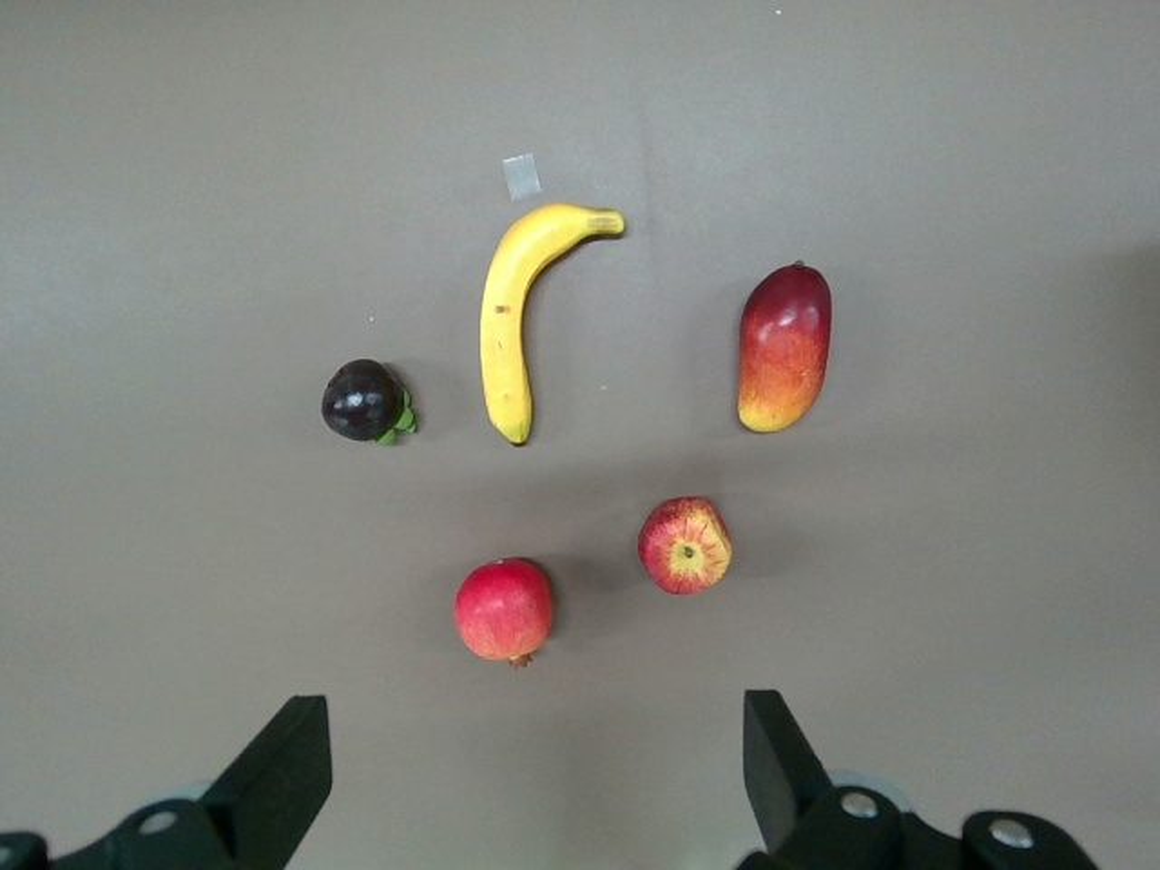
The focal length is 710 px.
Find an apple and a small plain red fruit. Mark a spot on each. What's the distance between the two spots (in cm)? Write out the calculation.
Apple: at (682, 542), depth ≈ 51.5 cm
Small plain red fruit: at (504, 597), depth ≈ 53.5 cm
Gap across the image ≈ 13.9 cm
Depth gap = 53.5 − 51.5 = 2.0 cm
Total distance = √(gap across the image² + depth gap²) = √(13.9² + 2.0²) = 14.0 cm
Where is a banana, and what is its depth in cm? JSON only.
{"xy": [550, 231], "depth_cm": 50.8}
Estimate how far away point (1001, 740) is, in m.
0.58
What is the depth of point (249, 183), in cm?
54.9
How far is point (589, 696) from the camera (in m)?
0.61
